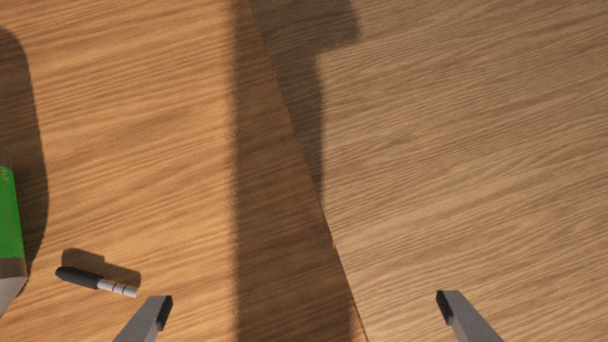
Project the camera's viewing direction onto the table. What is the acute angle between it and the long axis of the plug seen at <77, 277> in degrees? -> 77°
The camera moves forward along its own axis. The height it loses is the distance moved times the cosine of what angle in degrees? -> 13°
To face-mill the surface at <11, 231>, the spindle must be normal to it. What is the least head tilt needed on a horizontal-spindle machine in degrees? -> 5°
